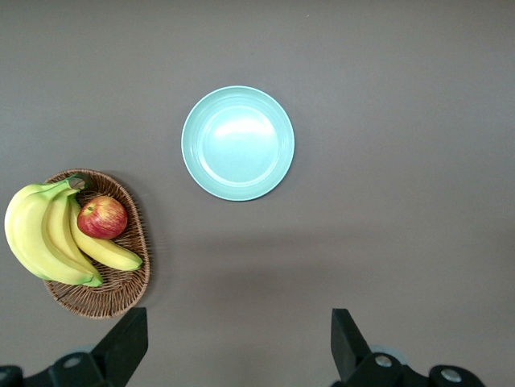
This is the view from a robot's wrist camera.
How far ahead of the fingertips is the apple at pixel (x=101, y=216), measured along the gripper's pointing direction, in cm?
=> Approx. 34.8 centimetres.
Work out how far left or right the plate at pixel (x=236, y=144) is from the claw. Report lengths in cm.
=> 3.2 centimetres to the left, approximately.
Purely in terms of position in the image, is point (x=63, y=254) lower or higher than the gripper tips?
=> Point (x=63, y=254) is higher in the image.
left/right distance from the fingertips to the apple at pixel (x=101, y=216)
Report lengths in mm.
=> Should be 251 millimetres to the left.
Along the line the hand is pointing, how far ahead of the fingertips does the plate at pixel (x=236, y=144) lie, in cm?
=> Something like 41.1 centimetres.
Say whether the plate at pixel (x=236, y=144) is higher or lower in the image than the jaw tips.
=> The plate at pixel (x=236, y=144) is higher in the image.
